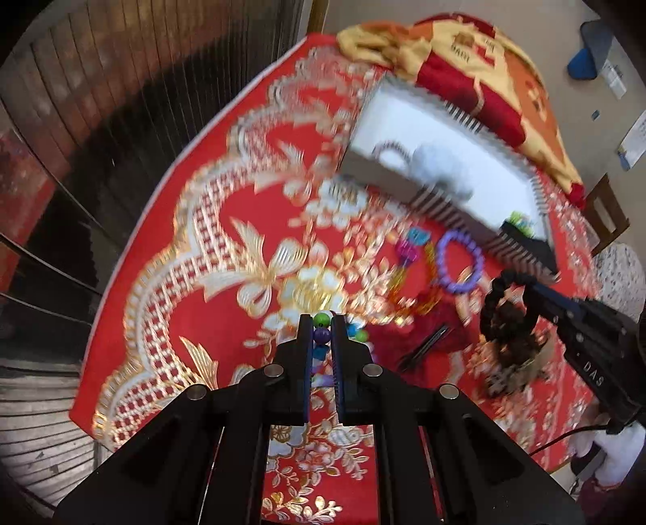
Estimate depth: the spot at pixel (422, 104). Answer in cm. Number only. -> 31.3
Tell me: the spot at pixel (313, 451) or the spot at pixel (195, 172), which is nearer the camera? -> spot at pixel (313, 451)
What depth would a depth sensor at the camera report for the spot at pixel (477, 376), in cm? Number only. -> 19.1
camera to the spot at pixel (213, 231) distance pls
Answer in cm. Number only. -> 19.2
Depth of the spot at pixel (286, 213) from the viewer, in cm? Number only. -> 21.0
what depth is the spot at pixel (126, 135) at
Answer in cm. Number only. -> 20.7
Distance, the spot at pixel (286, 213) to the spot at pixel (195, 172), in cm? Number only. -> 10.2
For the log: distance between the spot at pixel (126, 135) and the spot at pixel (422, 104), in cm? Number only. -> 42.7
